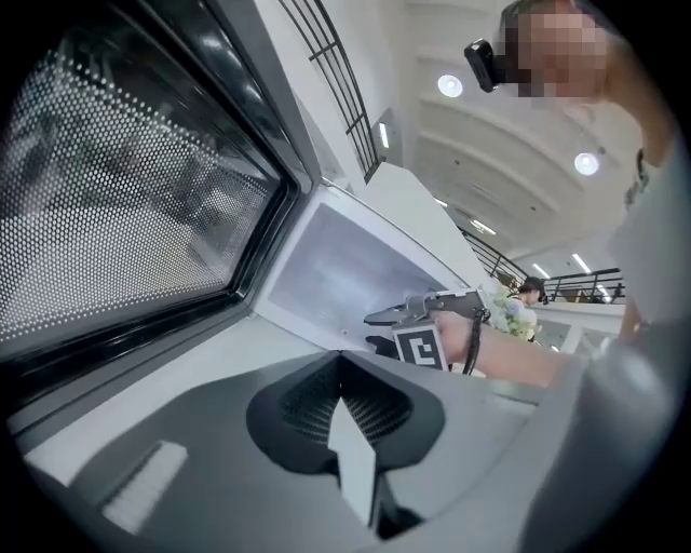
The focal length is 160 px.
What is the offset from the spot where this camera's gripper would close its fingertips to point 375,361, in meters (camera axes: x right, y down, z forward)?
(0.011, -0.003, -0.023)

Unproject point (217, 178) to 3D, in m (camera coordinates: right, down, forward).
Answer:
(-0.087, -0.068, 0.088)

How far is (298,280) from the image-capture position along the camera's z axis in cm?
26.0

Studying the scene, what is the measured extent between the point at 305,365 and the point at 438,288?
0.970 ft

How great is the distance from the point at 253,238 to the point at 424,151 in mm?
5530

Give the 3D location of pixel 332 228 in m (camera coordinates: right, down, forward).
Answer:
(-0.015, -0.071, 0.242)

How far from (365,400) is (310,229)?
220 millimetres

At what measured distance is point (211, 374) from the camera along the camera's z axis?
0.136 metres

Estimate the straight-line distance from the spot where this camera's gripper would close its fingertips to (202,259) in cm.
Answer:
14.9

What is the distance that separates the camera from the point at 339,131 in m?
2.172

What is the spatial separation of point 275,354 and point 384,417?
8.23 inches

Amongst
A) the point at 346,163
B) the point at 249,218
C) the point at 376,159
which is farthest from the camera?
the point at 376,159

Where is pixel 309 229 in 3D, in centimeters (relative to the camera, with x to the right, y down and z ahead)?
(-4.9, -6.8, 23.6)

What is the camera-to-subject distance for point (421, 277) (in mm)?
278

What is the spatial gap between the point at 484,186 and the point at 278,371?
18.771 feet

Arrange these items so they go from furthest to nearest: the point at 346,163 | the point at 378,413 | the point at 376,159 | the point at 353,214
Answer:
the point at 376,159
the point at 346,163
the point at 353,214
the point at 378,413

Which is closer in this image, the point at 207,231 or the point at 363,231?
the point at 207,231

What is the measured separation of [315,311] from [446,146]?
5279 millimetres

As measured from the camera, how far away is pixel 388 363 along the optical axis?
8.3cm

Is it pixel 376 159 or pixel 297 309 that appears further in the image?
pixel 376 159

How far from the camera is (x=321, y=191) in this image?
21.9 centimetres

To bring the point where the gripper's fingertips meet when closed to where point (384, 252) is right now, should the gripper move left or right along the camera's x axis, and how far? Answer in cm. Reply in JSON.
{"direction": "right", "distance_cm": 6.1}

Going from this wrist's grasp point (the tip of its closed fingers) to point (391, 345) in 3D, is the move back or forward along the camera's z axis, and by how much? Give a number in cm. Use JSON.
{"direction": "forward", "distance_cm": 12.4}

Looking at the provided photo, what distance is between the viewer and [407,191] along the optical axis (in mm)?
3231

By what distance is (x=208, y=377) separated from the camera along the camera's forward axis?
0.131m

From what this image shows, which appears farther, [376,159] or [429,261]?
[376,159]

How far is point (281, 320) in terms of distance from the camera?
26.5cm
